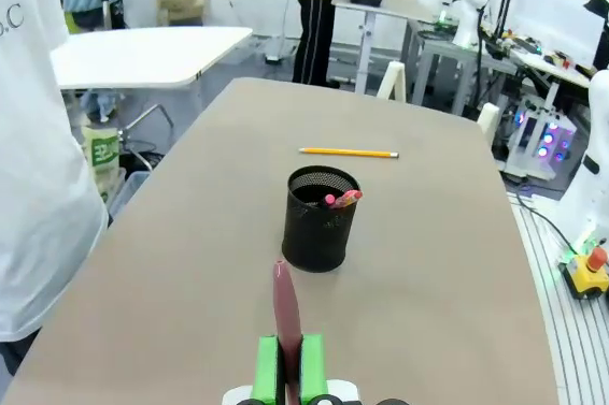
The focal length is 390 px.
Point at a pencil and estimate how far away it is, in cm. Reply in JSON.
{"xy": [305, 150], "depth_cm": 65.5}
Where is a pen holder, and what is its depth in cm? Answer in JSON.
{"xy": [316, 229], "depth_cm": 42.3}
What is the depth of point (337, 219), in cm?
41.4
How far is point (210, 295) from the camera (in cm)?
43.7
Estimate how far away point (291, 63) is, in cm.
334.0
